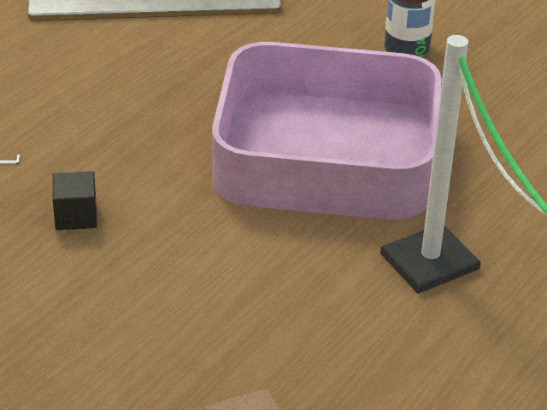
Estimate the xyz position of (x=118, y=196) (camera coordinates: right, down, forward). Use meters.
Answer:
(-0.180, -0.009, 1.740)

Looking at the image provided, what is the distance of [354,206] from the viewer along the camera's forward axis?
1.714m

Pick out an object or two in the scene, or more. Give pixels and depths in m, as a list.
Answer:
- bin (326, 124): 1.851 m

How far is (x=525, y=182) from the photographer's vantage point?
144.5 centimetres

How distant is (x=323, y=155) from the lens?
1.804 metres

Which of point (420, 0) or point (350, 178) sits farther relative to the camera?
point (420, 0)

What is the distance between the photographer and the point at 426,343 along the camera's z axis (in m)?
1.570

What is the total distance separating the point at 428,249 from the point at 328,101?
0.321 metres

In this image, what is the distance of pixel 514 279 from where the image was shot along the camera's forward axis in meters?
1.649

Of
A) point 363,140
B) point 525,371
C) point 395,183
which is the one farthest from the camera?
point 363,140

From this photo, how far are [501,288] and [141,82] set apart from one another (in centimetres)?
55.9

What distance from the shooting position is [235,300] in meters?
1.613

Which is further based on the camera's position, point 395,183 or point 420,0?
point 420,0

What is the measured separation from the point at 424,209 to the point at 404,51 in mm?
298

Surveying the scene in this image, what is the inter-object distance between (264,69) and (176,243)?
30.4 centimetres

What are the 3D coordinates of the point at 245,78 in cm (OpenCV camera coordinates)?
(-3.5, -15.9, 187.2)

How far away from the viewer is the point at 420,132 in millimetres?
1843

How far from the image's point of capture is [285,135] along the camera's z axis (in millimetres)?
1832
